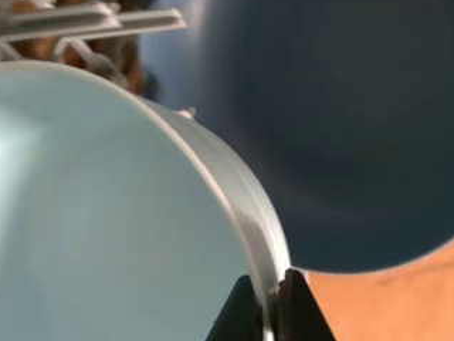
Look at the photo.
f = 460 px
Is the dark blue plate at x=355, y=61 on the gripper's line, within 1 inch? Reply YES or NO.
NO.
Distance the end effector must still advance to draw level with the dark blue plate?
About 6.4 inches.
